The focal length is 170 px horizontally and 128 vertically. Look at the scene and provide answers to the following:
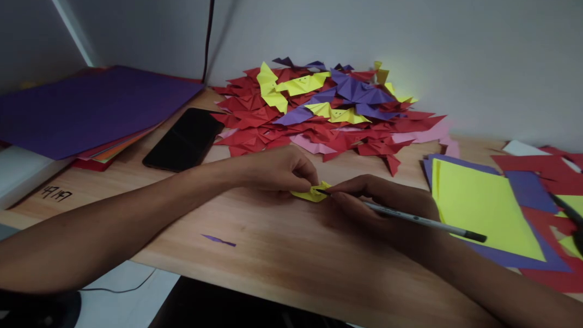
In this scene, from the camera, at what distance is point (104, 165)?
19.3cm

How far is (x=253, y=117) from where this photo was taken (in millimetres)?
277

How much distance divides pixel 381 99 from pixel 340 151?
11.5cm

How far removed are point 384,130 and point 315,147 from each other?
0.406 feet

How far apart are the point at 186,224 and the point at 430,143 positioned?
42.9 centimetres

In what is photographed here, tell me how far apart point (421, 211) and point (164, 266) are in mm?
258

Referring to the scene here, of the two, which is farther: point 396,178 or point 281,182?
point 396,178

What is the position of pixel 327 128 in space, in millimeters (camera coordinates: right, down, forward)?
(54, -75, 304)

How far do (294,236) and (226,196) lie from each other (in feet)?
0.346

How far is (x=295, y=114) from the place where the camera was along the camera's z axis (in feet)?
0.910

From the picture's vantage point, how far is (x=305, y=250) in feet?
0.639

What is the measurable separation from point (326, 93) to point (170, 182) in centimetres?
26.6

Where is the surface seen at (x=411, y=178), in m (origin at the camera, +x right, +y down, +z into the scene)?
(0.175, 0.031, 0.301)

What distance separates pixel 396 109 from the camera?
0.329 metres

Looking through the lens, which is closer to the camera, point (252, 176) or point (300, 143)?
point (252, 176)

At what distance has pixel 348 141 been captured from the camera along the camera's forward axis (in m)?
0.304

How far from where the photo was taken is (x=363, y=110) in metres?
0.296

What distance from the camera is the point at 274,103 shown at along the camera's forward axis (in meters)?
0.279

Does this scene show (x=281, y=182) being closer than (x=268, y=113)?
Yes

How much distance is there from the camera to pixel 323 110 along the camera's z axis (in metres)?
0.292

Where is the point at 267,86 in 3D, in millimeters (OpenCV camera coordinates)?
(-40, -161, 279)
